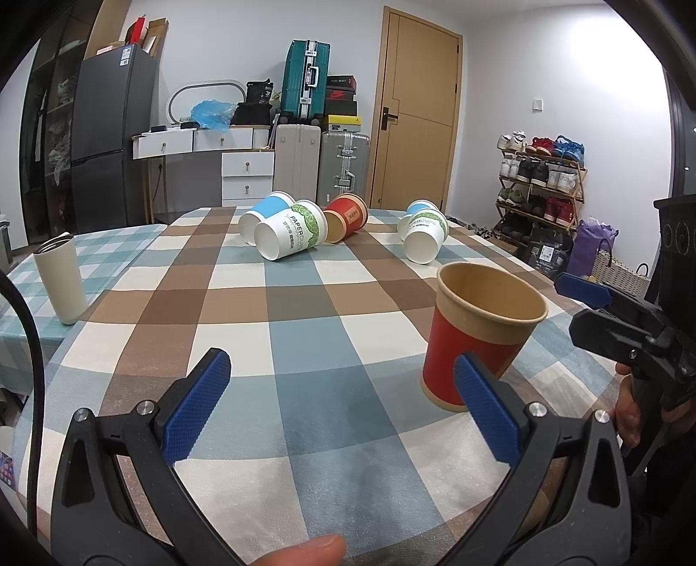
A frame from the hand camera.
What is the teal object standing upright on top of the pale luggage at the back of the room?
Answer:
It is a teal suitcase.
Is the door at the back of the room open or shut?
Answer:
The door is shut.
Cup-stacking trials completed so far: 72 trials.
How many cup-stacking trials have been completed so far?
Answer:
A total of 72 trials have been completed so far.
Along the viewing direction, how far away is the table near (304, 314), in cm?
Answer:
24.9
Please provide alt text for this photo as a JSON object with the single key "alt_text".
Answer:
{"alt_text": "Paper cups on a table with a checked tablecloth, seen from between the jaws of a gripper, with suitcases, a door and a shoe rack in the background."}
In this picture, how far from the camera is the wooden door near (417, 105), in cm?
Answer:
217.2
